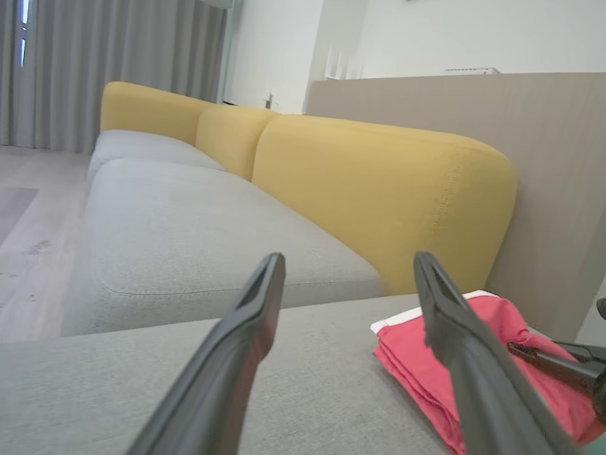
Query: distance point (150, 50) and the yellow backrest at (379, 189)
In cm, please.
Result: 300.8 centimetres
Query: I need to know if the yellow backrest at (379, 189) is closer than 40 centimetres to the camera. Write 1 for yes and 0 for no.
Result: 0
Query: Say the depth of point (299, 352). In cm, please.
Result: 32.7 centimetres
Query: Need to know the nearer one: point (424, 30) or point (433, 389).
Result: point (433, 389)
Query: Let me know the depth of point (150, 50). In cm, please.
Result: 299.7 centimetres
Query: Roughly how far is point (433, 389) from point (424, 30) in the actual scene? In cm, please.
Result: 163.7 centimetres
Query: Depth estimate for point (96, 233), please. In cm, please.
Result: 64.3 centimetres
